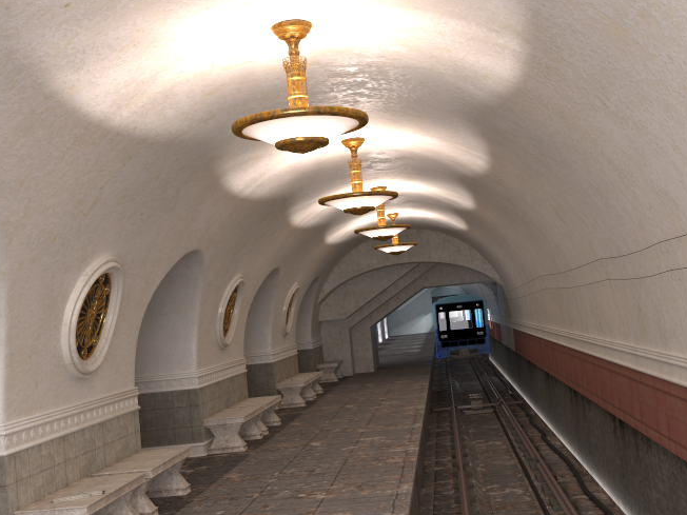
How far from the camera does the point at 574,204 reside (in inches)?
382

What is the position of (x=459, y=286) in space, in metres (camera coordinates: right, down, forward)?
(7.77, 1.97, 61.95)

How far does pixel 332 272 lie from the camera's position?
2618 centimetres

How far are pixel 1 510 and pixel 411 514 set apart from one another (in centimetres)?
363

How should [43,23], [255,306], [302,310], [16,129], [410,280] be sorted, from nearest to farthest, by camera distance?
[43,23]
[16,129]
[255,306]
[302,310]
[410,280]

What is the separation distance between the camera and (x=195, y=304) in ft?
44.4

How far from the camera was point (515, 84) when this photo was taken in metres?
7.31

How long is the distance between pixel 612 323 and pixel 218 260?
5.80 metres

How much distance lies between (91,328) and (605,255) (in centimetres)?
534

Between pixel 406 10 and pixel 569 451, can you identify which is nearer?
pixel 406 10

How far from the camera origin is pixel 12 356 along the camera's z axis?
25.8 ft

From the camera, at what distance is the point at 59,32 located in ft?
18.7

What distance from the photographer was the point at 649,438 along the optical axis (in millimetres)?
9814

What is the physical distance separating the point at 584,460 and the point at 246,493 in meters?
6.96

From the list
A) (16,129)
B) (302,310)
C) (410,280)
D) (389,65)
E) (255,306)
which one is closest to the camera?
(16,129)

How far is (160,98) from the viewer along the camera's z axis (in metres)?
7.62

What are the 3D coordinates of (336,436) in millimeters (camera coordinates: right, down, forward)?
(-99, 2720, 14226)

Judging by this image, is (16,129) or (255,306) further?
(255,306)

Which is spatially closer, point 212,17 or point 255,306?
point 212,17

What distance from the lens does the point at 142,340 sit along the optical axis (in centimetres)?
1375

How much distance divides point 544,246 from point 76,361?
7422 millimetres

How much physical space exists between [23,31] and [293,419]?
1255cm

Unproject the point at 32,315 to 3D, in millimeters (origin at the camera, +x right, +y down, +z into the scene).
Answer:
(-2646, 493, 8121)
